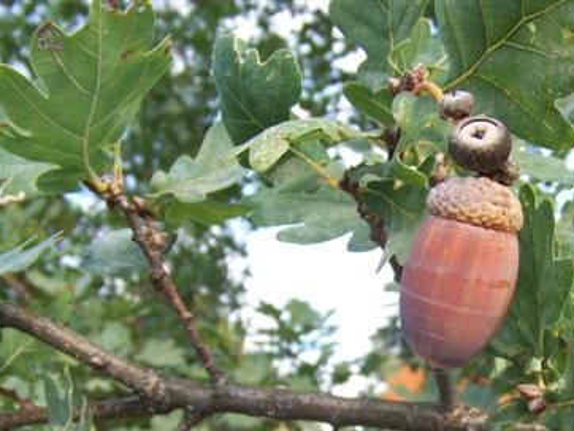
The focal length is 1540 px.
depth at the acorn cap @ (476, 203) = 25 cm
